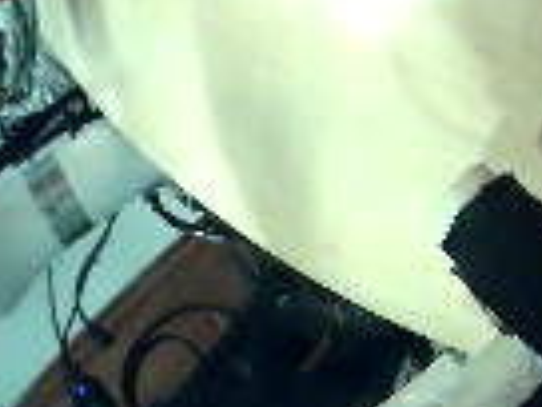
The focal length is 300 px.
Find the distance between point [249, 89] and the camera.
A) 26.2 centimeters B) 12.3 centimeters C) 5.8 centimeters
B
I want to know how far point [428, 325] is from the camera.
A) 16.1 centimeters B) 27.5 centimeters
A
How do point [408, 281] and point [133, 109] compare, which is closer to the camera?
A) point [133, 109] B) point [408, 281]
B
